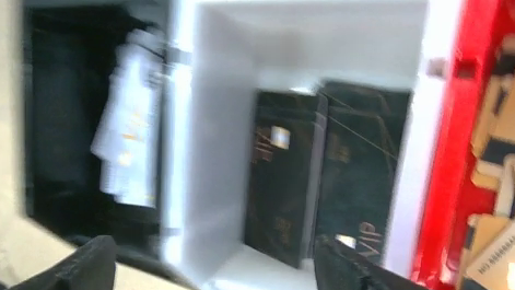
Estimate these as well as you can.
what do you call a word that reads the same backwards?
a palindrome

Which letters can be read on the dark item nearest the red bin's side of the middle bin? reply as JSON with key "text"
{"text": "VIP"}

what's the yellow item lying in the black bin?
The item in the black bin is white, not yellow.

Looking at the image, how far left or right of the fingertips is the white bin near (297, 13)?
That's 39 millimetres to the right.

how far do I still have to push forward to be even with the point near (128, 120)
About 151 millimetres, forward only.

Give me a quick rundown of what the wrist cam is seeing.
Three bins sit side by side: black on the left, white in the middle and red on the right. The black one has a white item in it, the white one holds flat dark card-like items, and the red one has brownish-tan pieces. The image is blurry and dark gripper tips show at the bottom edge.

